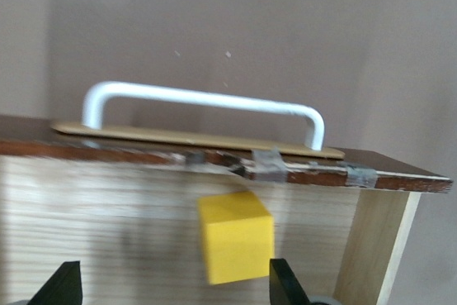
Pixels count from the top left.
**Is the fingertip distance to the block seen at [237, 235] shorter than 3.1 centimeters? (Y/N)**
N

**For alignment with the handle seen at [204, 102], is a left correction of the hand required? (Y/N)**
N

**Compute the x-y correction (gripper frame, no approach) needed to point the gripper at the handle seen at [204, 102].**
You'd move 1.6 centimeters right and 8.5 centimeters up.

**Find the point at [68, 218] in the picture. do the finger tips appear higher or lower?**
In the picture, the finger tips appear lower than the point at [68, 218].

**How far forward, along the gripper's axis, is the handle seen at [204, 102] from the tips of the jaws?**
6.1 centimeters along the approach axis.

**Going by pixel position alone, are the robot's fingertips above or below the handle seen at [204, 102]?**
The robot's fingertips appear below the handle seen at [204, 102] in the 2D image.

